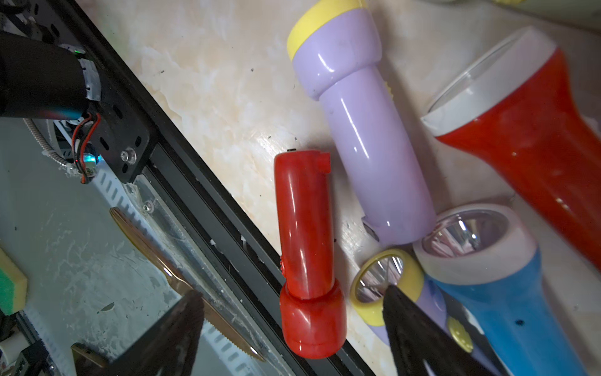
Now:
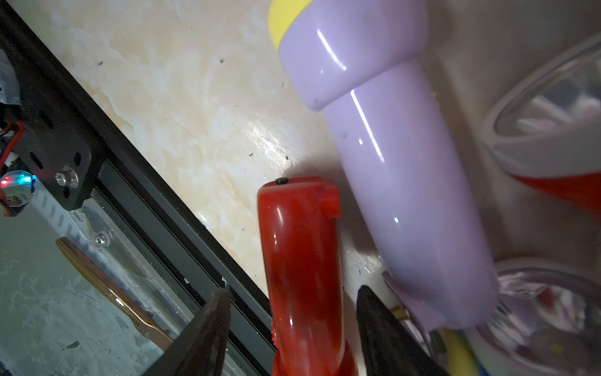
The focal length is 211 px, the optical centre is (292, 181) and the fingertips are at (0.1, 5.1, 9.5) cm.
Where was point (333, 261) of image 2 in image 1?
[326, 208]
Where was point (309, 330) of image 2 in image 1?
[309, 260]
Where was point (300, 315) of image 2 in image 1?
[303, 249]
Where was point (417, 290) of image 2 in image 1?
[380, 217]
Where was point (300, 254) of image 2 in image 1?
[303, 201]
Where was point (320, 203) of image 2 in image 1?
[317, 162]
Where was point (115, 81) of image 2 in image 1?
[172, 84]
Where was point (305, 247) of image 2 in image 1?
[306, 195]
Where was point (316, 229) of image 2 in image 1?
[314, 182]
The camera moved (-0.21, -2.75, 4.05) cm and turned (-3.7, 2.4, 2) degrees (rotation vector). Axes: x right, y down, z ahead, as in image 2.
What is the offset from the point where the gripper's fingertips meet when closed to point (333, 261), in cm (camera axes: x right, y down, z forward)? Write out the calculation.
Same point in image 1: (326, 208)
Lens distortion: small
With the camera's turn undone = (326, 208) rotated by (3.7, -2.4, -2) degrees = (317, 193)
Disparity in y = 193 − 261 = -68 px
Pixels from centre = 193 − 181 = 12 px
Depth = (focal length × move down − pixels from centre × move ahead) / disparity = (211 × (-2.75) − 12 × 4.05) / (-68) = (-580.25 − 48.6) / (-68) = -628.85 / (-68) = 9.2 cm
Right of the camera ≈ 1.8 cm
Down from the camera ≈ 3.3 cm
From the fingertips = (right, down, depth) − fingertips = (1.8, 3.3, 9.2) − (0.1, 5.1, 9.5) = (1.7, -1.8, -0.3) cm
Would the fingertips close on that exact spot? maybe
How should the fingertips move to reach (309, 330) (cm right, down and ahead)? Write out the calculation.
Same point in image 1: (309, 260)
Lens distortion: small
With the camera's turn undone = (309, 260) rotated by (3.7, -2.4, -2) degrees = (302, 244)
Disparity in y = 244 − 330 = -86 px
Pixels from centre = 244 − 181 = 63 px
Depth = (focal length × move down − pixels from centre × move ahead) / disparity = (211 × (-2.75) − 63 × 4.05) / (-86) = (-580.25 − 255.15) / (-86) = -835.4 / (-86) = 9.7 cm
Right of the camera ≈ 0.8 cm
Down from the camera ≈ 6.4 cm
From the fingertips = (right, down, depth) − fingertips = (0.8, 6.4, 9.7) − (0.1, 5.1, 9.5) = (0.7, 1.3, 0.2) cm
Would the fingertips close on that exact spot? maybe
